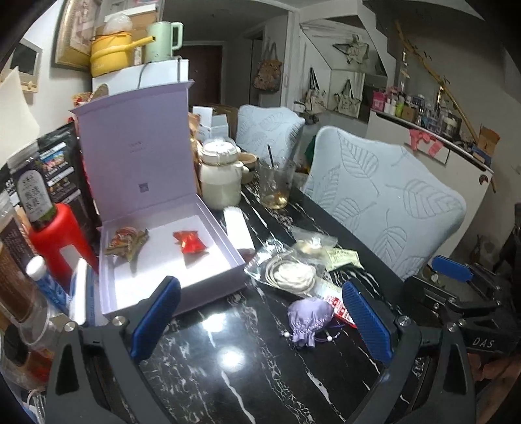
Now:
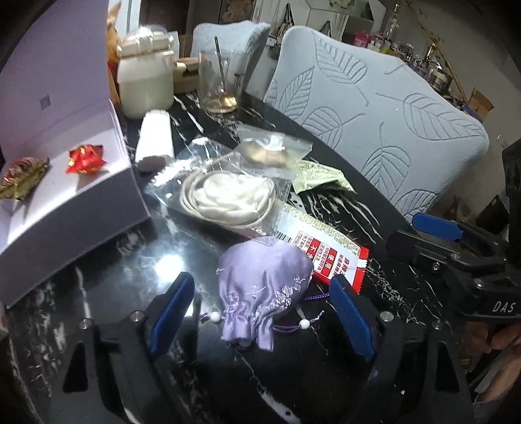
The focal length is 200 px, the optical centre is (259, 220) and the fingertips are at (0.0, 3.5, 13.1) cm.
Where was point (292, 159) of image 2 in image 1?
[325, 250]
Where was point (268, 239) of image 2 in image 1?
[312, 298]
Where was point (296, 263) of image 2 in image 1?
[325, 308]
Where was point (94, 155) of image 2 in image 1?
[200, 242]
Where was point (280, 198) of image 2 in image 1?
[319, 276]
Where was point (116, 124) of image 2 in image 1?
[214, 222]
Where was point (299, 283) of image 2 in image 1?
[327, 317]
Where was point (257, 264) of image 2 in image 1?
[308, 308]
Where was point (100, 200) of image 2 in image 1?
[221, 278]
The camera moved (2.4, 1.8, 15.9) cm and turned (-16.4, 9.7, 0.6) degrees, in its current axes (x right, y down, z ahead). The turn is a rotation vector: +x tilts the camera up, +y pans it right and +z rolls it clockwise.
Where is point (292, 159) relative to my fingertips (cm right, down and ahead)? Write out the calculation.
Same point in image 1: (325, 250)
Lens distortion: too large to triangulate
Estimated depth ≈ 20.4 cm
Right of the camera ≈ 3.5 cm
Down from the camera ≈ -6.5 cm
From the fingertips = (right, down, depth) - fingertips = (3.5, -6.5, 20.4) - (0.0, 3.5, 13.1) = (3.5, -10.0, 7.3) cm
Between the fingers? no
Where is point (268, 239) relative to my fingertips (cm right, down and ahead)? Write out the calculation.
Same point in image 1: (312, 298)
Lens distortion: small
Without the rotation = (312, 298) rotated by (16.4, -9.7, -0.6) degrees = (275, 235)
Disparity in x = 275 - 268 = 7 px, too small to triangulate
Estimated depth ≈ 13.6 cm
Right of the camera = (x - centre x) * depth / focal length = (268 - 259) * 13.6 / 200 = 0.6 cm
Down from the camera = (y - centre y) * depth / focal length = (239 - 220) * 13.6 / 200 = 1.3 cm
From the fingertips = (right, down, depth) - fingertips = (0.6, 1.3, 13.6) - (0.0, 3.5, 13.1) = (0.6, -2.2, 0.5) cm
Between the fingers? no
